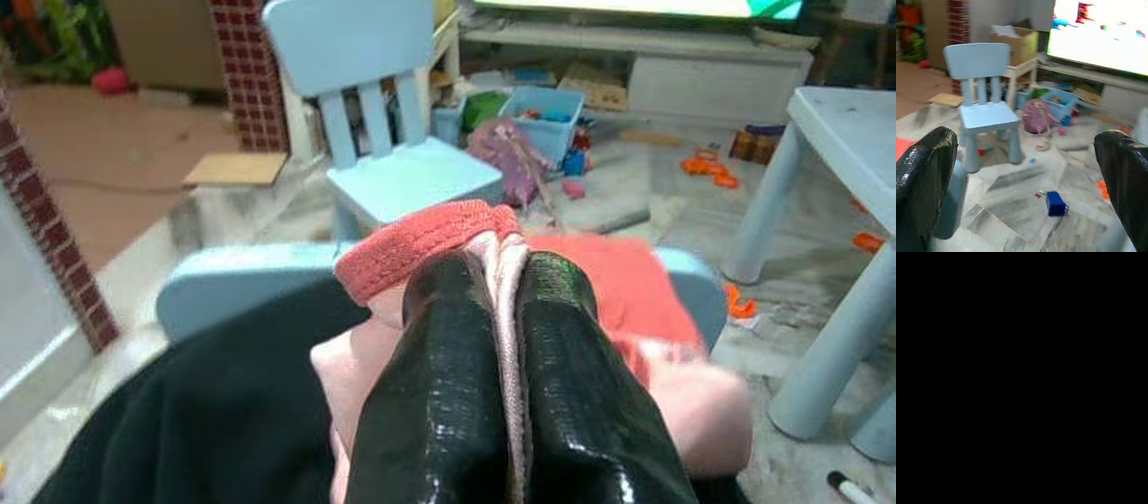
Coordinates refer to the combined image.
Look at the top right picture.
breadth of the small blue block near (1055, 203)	0.09 m
